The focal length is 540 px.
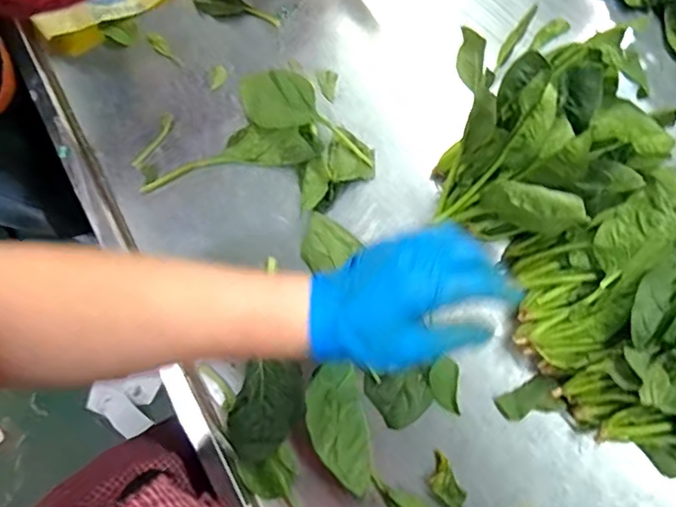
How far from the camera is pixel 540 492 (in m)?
0.515

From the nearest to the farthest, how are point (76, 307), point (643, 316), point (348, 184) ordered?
1. point (76, 307)
2. point (643, 316)
3. point (348, 184)

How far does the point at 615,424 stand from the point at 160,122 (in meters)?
0.563

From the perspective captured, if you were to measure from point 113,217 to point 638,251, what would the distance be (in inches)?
20.64

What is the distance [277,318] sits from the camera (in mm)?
387

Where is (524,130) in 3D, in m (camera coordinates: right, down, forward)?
(0.165, -0.108, 0.448)

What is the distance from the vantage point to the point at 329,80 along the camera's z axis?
0.610m

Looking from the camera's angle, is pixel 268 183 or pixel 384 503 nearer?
pixel 384 503

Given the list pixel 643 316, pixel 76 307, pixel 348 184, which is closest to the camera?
pixel 76 307

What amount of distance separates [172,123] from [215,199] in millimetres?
105

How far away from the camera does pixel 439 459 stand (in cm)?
52.3

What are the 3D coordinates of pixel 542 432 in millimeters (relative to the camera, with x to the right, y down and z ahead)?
(202, 173, 520)

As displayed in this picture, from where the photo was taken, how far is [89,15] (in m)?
0.643

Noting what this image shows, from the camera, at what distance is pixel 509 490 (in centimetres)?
52.1

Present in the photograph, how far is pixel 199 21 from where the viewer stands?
2.134ft

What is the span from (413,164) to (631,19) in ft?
1.039

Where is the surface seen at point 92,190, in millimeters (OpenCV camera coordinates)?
(-253, -69, 606)

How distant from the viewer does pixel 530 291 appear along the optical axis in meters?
0.512

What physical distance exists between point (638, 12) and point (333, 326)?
1.717ft

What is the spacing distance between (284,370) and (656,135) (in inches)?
16.37

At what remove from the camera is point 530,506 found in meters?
0.513

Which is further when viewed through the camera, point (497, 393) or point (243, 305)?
point (497, 393)

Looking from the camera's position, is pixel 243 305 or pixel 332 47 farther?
pixel 332 47
